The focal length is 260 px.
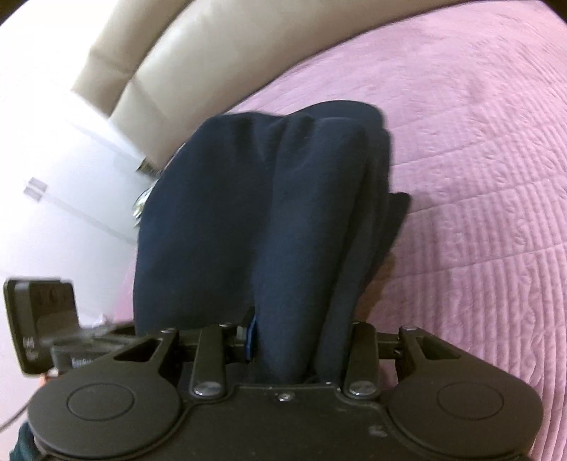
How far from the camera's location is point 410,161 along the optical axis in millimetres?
238

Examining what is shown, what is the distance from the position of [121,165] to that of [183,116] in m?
0.961

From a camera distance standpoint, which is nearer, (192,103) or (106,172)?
(192,103)

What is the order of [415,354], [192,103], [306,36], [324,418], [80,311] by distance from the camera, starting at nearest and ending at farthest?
[324,418] < [415,354] < [306,36] < [192,103] < [80,311]

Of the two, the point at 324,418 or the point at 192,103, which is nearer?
the point at 324,418

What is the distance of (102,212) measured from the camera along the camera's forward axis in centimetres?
124.3

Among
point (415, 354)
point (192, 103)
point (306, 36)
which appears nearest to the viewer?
point (415, 354)

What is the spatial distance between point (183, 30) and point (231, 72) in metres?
0.204

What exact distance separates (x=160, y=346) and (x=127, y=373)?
0.058ft

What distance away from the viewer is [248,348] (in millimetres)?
86

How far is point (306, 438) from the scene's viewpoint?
1.56 inches

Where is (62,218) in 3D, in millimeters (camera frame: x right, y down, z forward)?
(-1206, -141, 1027)

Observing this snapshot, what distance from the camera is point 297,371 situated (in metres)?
0.078

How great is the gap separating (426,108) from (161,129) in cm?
84.8

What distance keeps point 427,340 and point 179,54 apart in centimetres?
82.6

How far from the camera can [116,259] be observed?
128.2cm

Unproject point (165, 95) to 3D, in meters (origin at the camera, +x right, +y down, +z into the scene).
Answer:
(-0.385, -0.473, 0.672)

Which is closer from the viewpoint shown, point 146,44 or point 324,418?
point 324,418

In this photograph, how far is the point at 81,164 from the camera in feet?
3.740

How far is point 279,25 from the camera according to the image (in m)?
0.454

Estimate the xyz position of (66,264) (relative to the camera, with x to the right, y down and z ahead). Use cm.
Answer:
(-115.7, 10.6, 101.3)

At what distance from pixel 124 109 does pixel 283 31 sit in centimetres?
65.4

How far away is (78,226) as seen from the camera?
1.104 meters
